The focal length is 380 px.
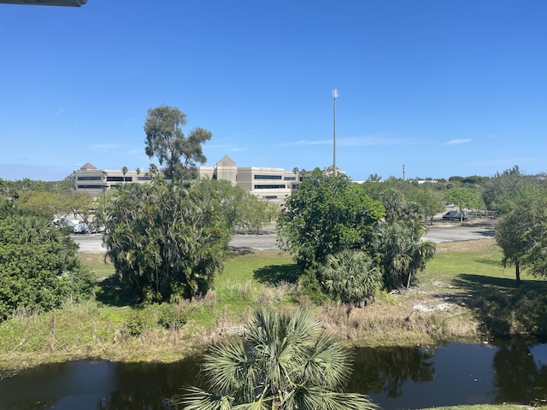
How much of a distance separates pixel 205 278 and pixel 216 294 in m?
1.25

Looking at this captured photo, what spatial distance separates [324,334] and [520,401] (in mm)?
9860

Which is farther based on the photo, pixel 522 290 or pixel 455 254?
pixel 455 254

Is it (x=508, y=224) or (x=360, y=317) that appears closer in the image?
(x=360, y=317)

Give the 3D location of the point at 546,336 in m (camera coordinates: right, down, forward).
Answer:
(14.79, 7.15, 20.39)

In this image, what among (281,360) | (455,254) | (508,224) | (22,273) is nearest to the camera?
(281,360)

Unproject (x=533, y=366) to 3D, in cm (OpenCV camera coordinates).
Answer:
(1194, 739, 1727)

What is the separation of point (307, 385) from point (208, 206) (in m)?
15.5

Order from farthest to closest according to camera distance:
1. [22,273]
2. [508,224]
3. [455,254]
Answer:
[455,254], [508,224], [22,273]

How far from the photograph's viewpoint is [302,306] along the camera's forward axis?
22.1 meters

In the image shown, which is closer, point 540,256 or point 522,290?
point 540,256

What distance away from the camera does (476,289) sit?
26.8 meters

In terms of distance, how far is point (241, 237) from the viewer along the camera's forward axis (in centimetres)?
5028

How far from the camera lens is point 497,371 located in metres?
16.8

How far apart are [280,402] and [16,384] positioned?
13054 mm

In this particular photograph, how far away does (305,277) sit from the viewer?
78.7ft

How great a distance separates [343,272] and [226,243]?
765 centimetres

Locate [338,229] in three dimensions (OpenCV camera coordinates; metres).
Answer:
(4.13, 1.56, 24.09)

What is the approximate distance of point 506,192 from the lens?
6719cm

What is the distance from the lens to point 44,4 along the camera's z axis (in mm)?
7707

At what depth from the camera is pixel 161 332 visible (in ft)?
63.5

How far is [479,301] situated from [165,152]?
44.8 meters

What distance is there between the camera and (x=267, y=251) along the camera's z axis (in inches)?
1569
